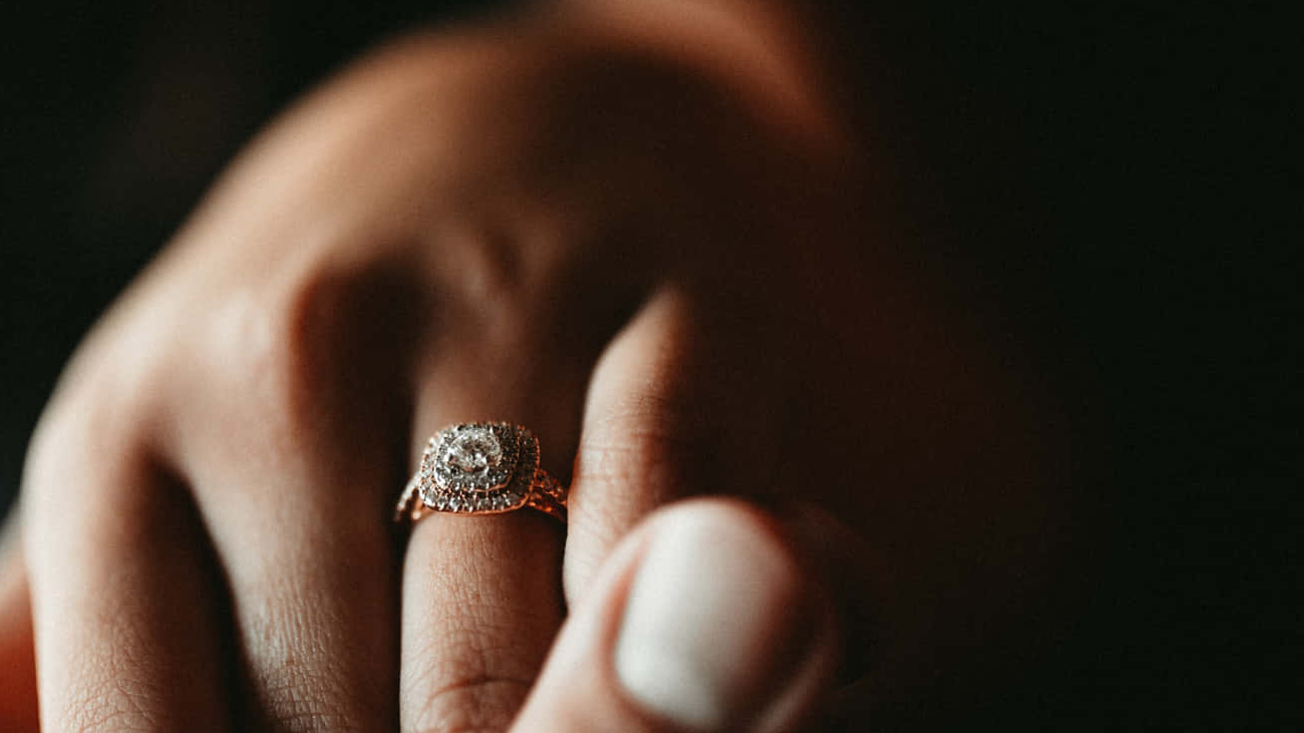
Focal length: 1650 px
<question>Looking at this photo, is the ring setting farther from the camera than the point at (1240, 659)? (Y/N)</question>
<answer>N</answer>
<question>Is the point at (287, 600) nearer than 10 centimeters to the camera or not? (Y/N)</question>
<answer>N</answer>
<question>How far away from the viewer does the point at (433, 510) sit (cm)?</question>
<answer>18.1 centimeters</answer>
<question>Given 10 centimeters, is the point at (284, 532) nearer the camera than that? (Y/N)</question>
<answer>N</answer>
